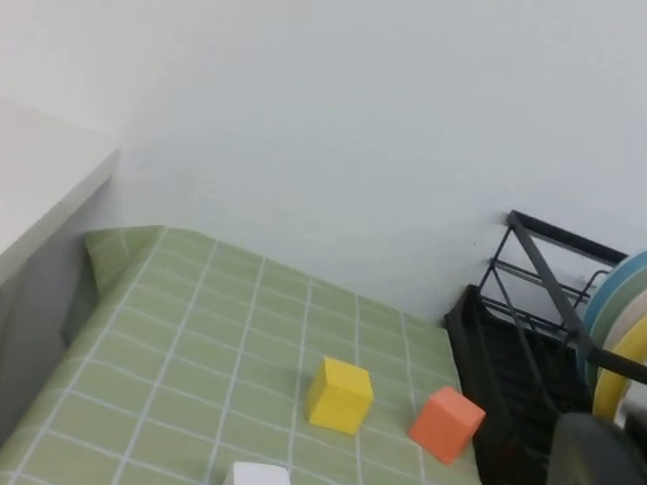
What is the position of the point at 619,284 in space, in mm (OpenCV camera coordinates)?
(248, 36, 689)

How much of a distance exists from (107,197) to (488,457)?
468 millimetres

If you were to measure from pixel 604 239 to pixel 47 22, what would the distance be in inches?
23.25

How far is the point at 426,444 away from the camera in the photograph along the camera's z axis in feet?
2.04

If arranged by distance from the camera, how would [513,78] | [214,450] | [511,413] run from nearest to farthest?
[214,450] < [511,413] < [513,78]

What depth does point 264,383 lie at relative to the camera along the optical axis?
2.035 ft

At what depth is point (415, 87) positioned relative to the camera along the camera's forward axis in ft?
2.58

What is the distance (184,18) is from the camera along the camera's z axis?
30.25 inches

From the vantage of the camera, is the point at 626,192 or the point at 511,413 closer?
the point at 511,413

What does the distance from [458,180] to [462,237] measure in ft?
0.21

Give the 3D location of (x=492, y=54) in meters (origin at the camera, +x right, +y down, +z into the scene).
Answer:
(0.157, -0.176, 0.771)

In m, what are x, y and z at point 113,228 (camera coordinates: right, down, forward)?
(-0.224, -0.015, 0.857)

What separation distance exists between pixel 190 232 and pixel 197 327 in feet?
0.65

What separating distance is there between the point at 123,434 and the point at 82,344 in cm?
10.2

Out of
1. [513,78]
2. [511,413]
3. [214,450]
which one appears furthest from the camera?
[513,78]

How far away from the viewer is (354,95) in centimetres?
79.2

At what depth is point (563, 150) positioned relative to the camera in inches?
31.74

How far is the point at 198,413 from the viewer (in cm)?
55.3

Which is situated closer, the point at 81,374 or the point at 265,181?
the point at 81,374

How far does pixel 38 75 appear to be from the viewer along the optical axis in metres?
0.80

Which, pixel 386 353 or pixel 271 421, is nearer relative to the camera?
pixel 271 421

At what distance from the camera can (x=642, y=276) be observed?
2.205ft

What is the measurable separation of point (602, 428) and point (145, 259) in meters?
0.67
